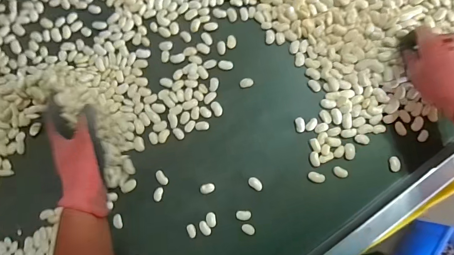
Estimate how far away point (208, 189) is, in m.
0.46
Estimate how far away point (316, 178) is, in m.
0.46
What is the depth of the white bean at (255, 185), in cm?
46.5
